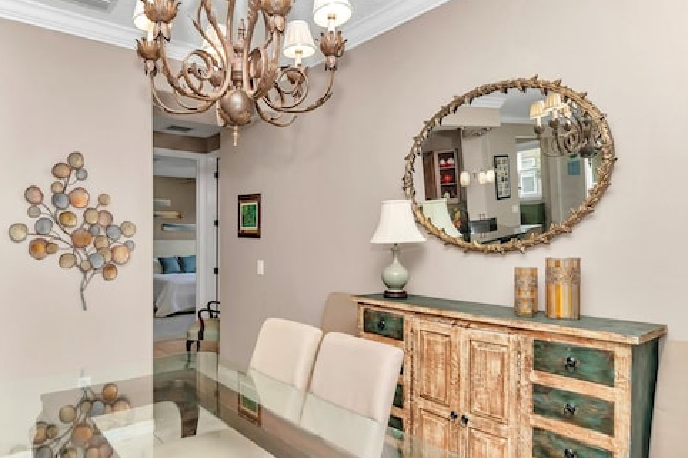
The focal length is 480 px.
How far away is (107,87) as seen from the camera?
128 inches

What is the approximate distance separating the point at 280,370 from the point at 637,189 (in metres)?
1.73

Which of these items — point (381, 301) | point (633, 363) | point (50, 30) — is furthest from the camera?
point (50, 30)

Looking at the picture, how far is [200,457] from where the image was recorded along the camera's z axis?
177 cm

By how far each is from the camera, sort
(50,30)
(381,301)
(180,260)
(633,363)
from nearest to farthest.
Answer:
1. (633,363)
2. (381,301)
3. (50,30)
4. (180,260)

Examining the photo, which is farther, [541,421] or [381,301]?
[381,301]

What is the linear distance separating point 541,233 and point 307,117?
2061mm

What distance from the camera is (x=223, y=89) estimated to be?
6.08ft

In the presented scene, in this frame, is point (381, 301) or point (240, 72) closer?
point (240, 72)

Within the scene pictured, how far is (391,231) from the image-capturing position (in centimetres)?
266

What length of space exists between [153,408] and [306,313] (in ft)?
5.64

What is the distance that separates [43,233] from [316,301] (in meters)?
1.89

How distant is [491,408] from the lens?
2.02m

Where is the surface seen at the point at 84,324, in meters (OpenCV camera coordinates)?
(-1.74, 0.64, 3.09)

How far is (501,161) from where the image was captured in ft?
8.31

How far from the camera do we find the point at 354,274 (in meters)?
3.29

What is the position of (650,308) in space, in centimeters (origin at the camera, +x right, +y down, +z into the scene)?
(121, 32, 198)

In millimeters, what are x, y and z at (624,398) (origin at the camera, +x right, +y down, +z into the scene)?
(956, 584, 1684)

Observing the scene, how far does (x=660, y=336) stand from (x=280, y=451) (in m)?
1.49

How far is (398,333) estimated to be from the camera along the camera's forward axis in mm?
2433

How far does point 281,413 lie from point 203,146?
4447 mm

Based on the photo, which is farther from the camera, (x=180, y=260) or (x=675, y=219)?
(x=180, y=260)

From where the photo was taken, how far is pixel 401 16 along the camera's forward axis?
9.69 ft
